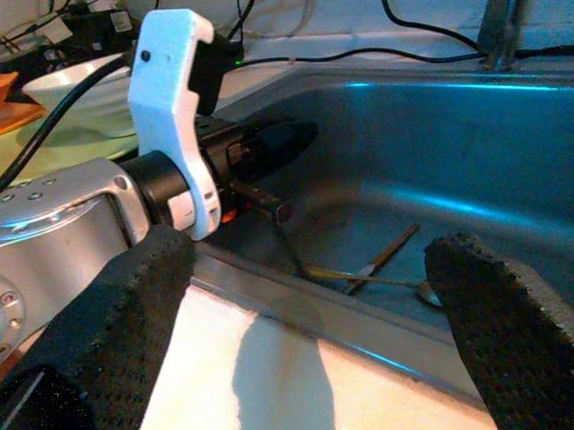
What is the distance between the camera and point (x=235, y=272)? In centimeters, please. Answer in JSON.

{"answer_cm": 19.7}

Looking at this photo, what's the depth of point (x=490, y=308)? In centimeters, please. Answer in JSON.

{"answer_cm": 7.6}

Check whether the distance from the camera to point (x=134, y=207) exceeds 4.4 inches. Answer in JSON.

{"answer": true}

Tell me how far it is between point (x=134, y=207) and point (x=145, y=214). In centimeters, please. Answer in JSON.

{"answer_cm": 0.7}

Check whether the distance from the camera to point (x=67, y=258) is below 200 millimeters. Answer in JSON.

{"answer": true}

